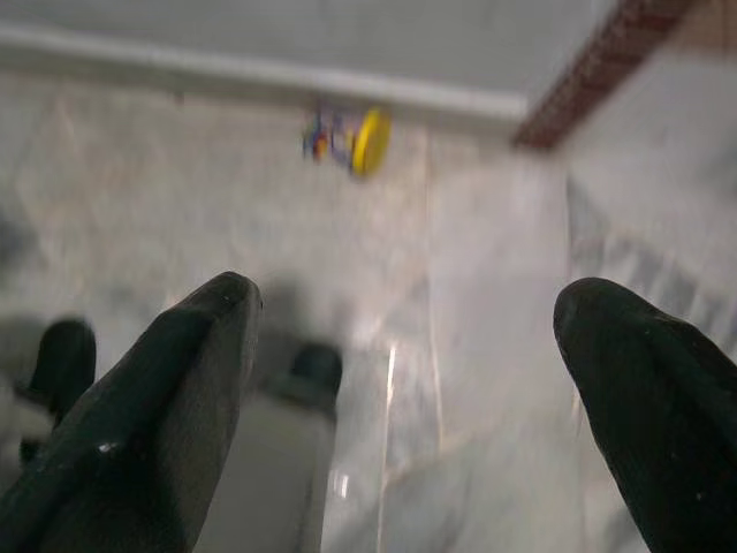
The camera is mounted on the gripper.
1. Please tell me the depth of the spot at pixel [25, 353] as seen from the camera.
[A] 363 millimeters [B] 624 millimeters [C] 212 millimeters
B
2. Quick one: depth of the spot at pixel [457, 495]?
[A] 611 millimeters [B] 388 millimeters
A
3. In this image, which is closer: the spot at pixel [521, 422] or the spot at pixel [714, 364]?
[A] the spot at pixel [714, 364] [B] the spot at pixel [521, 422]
A
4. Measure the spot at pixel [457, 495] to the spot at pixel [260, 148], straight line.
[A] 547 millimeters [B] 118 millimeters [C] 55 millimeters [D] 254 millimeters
A
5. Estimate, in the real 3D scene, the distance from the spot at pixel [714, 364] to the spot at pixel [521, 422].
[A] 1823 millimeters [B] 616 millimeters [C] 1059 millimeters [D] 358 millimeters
B
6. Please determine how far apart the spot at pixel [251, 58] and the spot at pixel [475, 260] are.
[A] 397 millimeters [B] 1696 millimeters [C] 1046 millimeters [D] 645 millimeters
A
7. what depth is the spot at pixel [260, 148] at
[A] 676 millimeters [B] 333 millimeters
A
